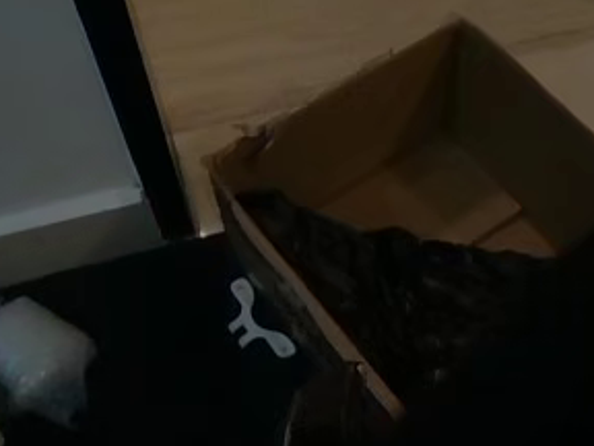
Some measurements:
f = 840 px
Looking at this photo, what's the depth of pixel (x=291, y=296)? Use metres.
0.594 m
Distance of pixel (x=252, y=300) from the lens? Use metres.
0.705 m
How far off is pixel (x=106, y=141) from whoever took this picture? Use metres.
0.636 m
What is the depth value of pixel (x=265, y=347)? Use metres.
0.683 m
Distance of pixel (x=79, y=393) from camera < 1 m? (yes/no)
Yes
